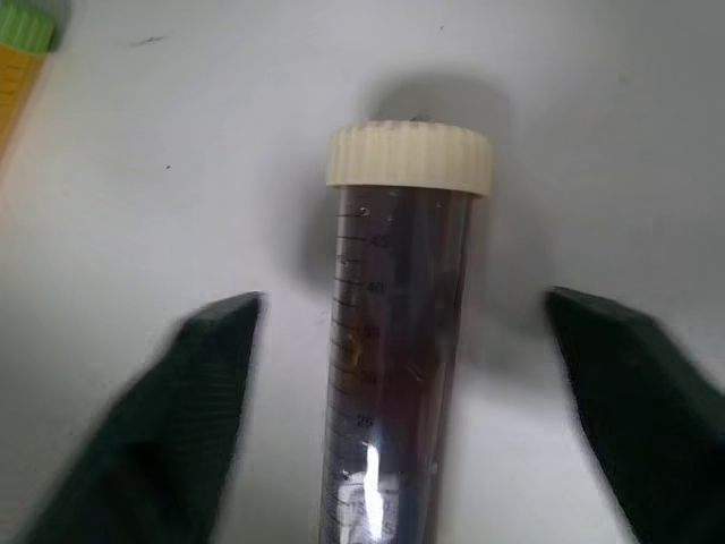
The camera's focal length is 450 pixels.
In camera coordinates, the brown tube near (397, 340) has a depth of 3 inches.
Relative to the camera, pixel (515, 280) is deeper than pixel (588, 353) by 1 inch.
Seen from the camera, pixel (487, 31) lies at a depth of 4 inches.
